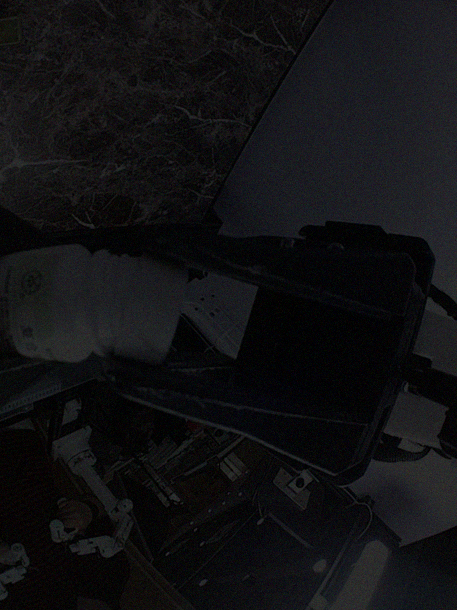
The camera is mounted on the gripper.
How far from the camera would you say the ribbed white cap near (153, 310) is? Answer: Approx. 67 mm
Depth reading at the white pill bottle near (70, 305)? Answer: Approx. 64 mm
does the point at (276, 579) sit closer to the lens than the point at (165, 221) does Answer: No
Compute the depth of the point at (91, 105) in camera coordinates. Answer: Approx. 336 mm
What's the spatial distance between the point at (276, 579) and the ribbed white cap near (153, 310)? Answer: Approx. 4444 mm
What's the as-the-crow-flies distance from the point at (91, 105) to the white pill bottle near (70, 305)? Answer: Approx. 388 mm
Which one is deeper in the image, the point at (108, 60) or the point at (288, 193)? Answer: The point at (288, 193)
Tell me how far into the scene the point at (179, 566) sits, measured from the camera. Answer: Approx. 4006 mm
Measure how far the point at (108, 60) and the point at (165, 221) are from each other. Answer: Approx. 341 mm
